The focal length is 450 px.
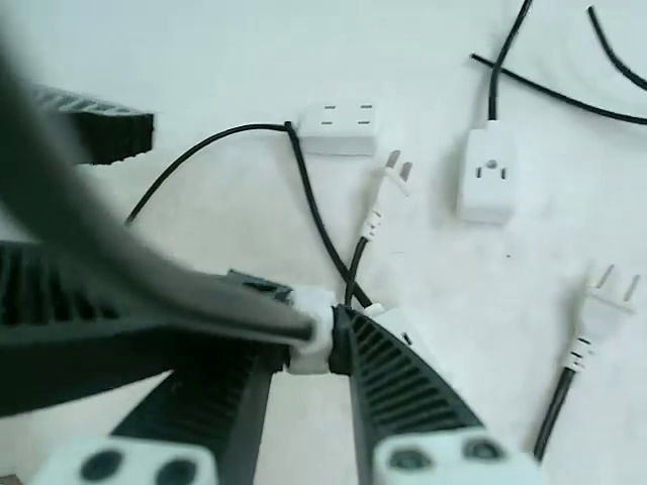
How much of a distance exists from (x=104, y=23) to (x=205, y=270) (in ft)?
0.78

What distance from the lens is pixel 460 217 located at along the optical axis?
0.24 metres

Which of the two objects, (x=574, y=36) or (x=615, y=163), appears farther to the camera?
(x=574, y=36)

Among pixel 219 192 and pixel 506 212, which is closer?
pixel 506 212

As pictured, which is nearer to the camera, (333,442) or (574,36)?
(333,442)

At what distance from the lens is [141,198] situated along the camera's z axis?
284mm

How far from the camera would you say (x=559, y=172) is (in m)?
0.25

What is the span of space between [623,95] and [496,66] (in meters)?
0.07

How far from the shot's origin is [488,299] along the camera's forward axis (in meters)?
0.23

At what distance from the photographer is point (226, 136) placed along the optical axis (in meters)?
0.29

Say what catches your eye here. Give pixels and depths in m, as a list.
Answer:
- white two-slot socket (343, 120): 0.270 m
- single white outlet (485, 172): 0.236 m
- loose two-prong plug (394, 172): 0.244 m

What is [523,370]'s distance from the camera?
0.698 ft

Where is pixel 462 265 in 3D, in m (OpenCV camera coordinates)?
(0.068, 0.012, 0.238)

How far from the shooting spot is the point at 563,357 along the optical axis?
213mm

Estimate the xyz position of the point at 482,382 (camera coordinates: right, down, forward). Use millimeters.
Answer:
(70, 65, 213)

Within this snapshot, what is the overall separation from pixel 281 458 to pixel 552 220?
18.1 cm

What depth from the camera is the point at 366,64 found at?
1.000 ft
